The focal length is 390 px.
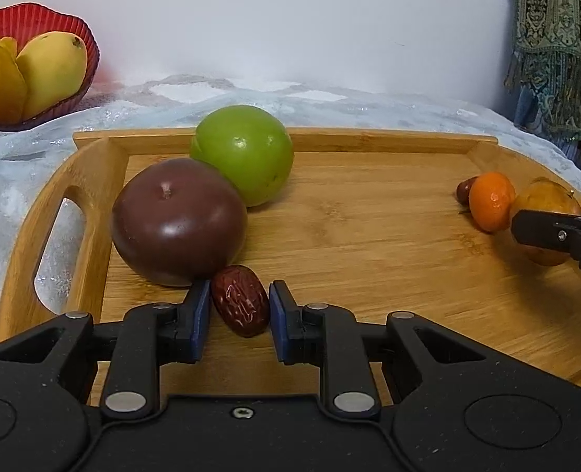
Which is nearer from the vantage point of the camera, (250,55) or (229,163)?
(229,163)

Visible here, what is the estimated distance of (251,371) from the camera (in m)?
0.15

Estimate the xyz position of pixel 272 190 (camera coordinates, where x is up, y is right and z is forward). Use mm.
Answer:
(26, -10, 221)

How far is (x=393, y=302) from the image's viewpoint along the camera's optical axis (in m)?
0.19

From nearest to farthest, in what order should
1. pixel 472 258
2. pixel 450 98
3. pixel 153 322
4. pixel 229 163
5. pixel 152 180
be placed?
pixel 153 322 < pixel 152 180 < pixel 229 163 < pixel 472 258 < pixel 450 98

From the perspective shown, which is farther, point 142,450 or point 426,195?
point 426,195

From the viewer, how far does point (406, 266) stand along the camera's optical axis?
21.4 centimetres

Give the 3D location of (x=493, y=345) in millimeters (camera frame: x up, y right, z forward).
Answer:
(-58, 105, 175)

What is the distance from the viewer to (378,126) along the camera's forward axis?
398 mm

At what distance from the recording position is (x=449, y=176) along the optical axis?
301 mm

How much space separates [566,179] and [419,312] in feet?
1.16

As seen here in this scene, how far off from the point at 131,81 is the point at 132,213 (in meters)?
0.43

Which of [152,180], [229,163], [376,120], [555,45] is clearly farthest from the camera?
[555,45]

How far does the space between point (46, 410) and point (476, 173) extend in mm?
346

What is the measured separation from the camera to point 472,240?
0.784 feet

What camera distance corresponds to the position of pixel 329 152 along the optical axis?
11.97 inches

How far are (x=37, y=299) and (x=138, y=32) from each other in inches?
18.43

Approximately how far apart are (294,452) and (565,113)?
0.73 meters

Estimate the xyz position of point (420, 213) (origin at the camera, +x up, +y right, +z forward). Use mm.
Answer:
(14, 89, 255)

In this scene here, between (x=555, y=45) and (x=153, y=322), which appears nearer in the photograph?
(x=153, y=322)

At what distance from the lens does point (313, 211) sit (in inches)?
9.51

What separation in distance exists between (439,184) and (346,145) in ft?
0.27

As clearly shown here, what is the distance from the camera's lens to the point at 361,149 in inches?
12.24
